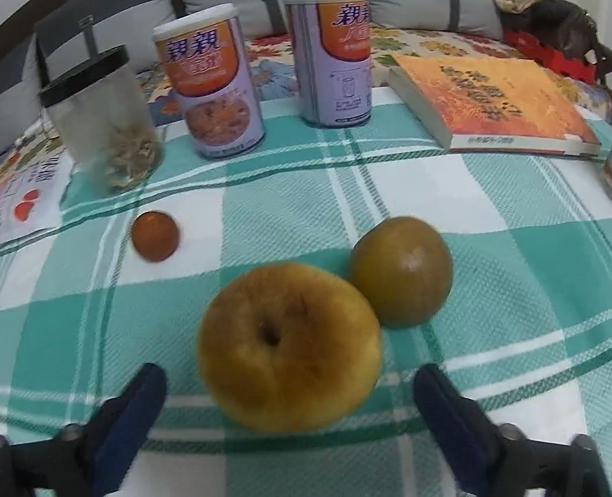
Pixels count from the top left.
Estimate the true distance between the point at column 390, row 491 and the point at column 476, row 282. Use meters. Roughly is fine.

The direct distance between the point at column 390, row 491 and the point at column 476, row 282 works out to 0.11 meters.

Distance of the point at column 211, row 285 from the lens, in meters? Roughly is fine.

Judging by eye, the point at column 211, row 285 is 0.16 meters from the camera.

Based on this photo, what's the distance between the point at column 386, row 42 and the point at column 453, row 35, in meters? Roughly is fine.

The distance from the point at column 386, row 42 to the point at column 453, row 35 is 0.34 meters.

Estimate how far from the lens the point at column 386, row 42 is. Use meters. Roughly is fine.

From the viewpoint of this photo, the point at column 386, row 42 is 0.69 meters away.

Work out how far the point at column 390, row 491 is from the camera's viewpoint. Use meters. Roughly is fine.

From the lens, the point at column 390, row 491 is about 0.09 meters away.

Could you estimate how far the point at column 476, row 282 is from the camera, in meters? Roughly is fine.

The range from the camera to the point at column 476, row 282 is 0.15 meters.

I'm wondering how far the point at column 346, row 118 is from the point at column 259, row 279. Use meters. Roughly is fine.

Measured point to point, the point at column 259, row 279 and the point at column 346, row 118 are 0.19 meters apart.

